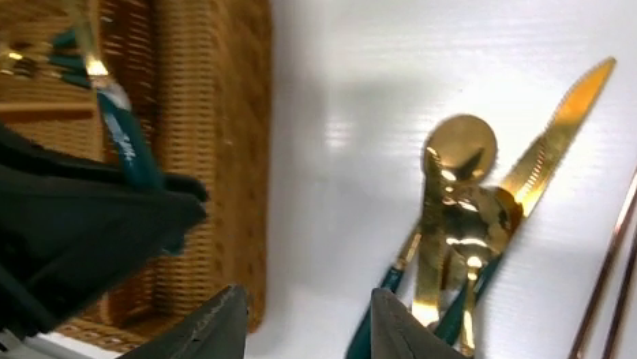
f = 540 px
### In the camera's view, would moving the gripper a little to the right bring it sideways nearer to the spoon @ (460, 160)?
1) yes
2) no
1) yes

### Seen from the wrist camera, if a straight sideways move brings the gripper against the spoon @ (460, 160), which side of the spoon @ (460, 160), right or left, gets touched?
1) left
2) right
1) left

